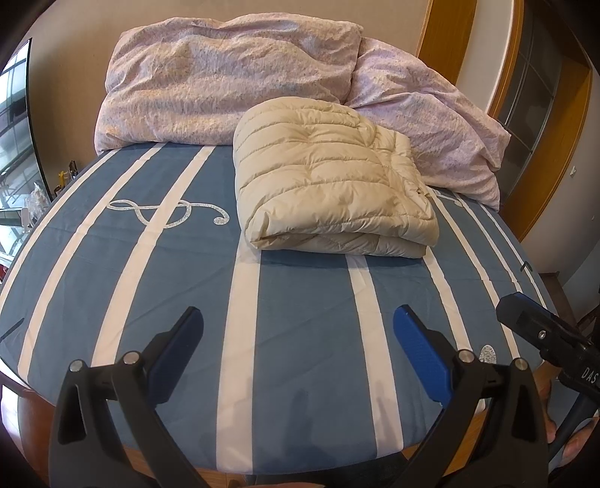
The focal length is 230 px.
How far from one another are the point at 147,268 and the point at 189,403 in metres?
0.151

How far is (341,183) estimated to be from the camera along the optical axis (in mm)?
240

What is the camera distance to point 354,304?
238 mm

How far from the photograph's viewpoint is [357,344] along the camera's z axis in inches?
8.06

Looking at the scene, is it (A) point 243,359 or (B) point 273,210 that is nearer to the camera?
(A) point 243,359

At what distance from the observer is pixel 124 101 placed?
13.42 inches

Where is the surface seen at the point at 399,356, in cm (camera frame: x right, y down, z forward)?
(10.3, 11.4, 20.0)

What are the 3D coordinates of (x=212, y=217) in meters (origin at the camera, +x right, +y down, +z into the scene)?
(-0.115, -0.036, 0.290)

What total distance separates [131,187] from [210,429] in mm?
370

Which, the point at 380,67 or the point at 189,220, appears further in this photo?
the point at 380,67

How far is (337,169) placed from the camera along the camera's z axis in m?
0.258

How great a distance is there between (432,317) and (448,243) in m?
0.185

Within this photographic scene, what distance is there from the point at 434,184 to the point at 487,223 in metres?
0.195

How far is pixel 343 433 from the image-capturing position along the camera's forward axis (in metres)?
0.141

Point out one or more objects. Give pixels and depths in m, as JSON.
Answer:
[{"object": "crumpled pink duvet", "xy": [232, 82], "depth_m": 0.388}, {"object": "beige quilted puffer garment", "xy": [330, 179], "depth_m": 0.244}]

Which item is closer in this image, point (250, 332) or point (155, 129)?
point (250, 332)

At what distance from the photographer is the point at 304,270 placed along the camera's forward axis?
25.8cm

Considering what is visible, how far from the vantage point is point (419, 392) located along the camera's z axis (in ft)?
0.563
